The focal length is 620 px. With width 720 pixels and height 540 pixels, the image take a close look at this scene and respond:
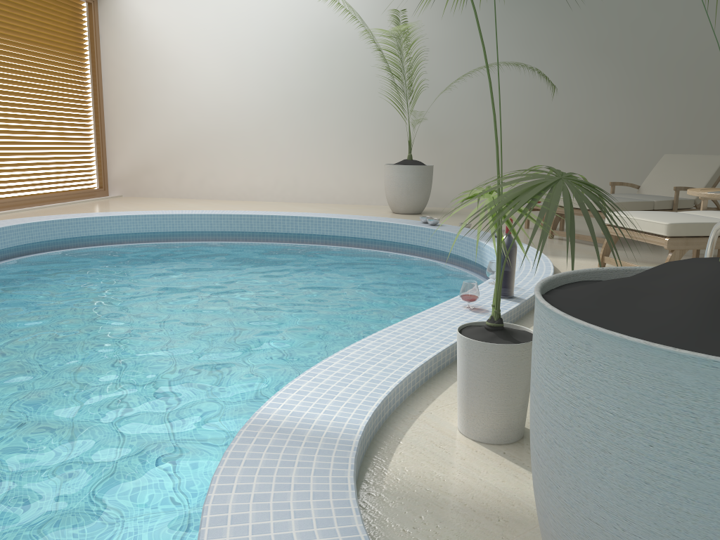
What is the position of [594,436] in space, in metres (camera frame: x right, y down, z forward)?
(0.33, 0.24, 0.89)

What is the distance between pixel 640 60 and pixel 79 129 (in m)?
8.21

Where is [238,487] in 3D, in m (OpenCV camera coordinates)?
(-0.29, 0.52, 1.49)

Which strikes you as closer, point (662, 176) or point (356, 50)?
point (662, 176)

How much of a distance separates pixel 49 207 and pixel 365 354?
7.08m

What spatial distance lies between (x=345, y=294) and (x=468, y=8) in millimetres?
5645

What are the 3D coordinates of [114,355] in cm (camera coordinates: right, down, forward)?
(-133, 46, 338)

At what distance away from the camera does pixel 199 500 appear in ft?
6.65

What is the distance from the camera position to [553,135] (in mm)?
8841

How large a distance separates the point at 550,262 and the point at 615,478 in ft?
12.5

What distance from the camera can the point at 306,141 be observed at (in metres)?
9.36

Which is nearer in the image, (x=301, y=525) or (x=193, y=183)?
(x=301, y=525)

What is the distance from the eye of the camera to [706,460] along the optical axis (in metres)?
0.78

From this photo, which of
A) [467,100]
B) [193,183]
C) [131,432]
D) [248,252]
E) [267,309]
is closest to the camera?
[131,432]

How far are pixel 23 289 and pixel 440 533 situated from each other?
14.4 ft

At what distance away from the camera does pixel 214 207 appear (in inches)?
337

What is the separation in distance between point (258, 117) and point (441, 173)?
9.42ft

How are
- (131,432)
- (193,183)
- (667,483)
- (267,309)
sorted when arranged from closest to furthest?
(667,483) < (131,432) < (267,309) < (193,183)

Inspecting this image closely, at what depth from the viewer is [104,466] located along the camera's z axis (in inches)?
87.6

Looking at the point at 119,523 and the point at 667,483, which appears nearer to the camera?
the point at 667,483

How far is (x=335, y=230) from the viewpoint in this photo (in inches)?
278

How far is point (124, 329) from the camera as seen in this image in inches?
151

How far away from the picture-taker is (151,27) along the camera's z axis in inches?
369
